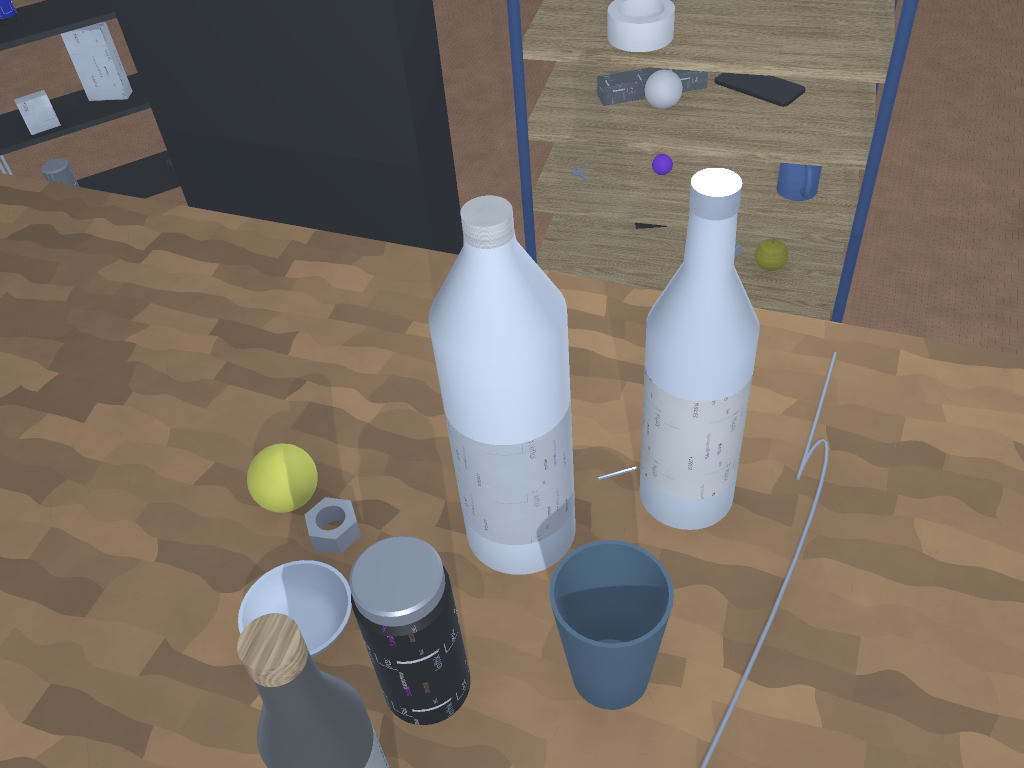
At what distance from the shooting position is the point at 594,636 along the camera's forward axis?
0.689 m

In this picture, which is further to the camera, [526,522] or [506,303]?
[526,522]

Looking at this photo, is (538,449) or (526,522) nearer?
(538,449)

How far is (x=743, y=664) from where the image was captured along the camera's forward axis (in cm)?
67.8

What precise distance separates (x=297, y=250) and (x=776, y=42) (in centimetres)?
92.6

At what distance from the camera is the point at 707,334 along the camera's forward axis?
0.619 metres

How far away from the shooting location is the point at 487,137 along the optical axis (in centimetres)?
260.4

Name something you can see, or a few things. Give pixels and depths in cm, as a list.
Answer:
- nut (328, 515): 78.4 cm

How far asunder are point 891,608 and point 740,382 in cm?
21.1

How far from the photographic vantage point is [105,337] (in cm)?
97.2

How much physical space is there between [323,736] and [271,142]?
1.685 metres

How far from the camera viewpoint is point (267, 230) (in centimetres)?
108.0

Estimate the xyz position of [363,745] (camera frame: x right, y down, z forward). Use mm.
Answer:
(-81, 196, 520)

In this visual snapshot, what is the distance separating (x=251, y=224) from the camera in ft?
3.576

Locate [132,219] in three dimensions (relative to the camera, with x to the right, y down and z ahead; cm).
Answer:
(-44.1, -19.1, 111.4)

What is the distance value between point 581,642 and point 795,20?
1.342 meters

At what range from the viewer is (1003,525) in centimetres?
74.2

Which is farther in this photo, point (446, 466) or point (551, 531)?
point (446, 466)
